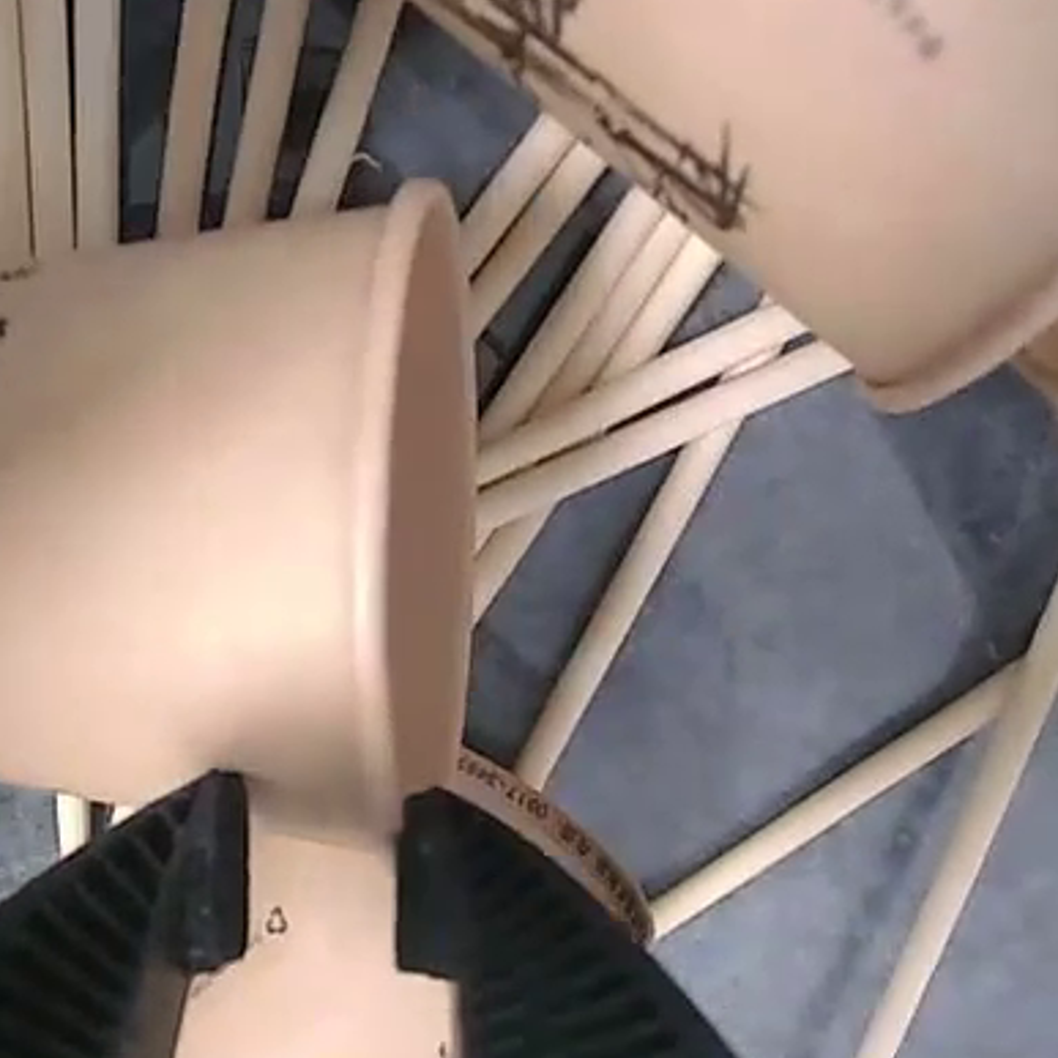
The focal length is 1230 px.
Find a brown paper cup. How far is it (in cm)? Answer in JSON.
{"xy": [102, 526], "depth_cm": 12.1}
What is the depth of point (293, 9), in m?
0.161
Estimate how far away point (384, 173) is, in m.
0.168
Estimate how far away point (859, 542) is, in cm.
18.8
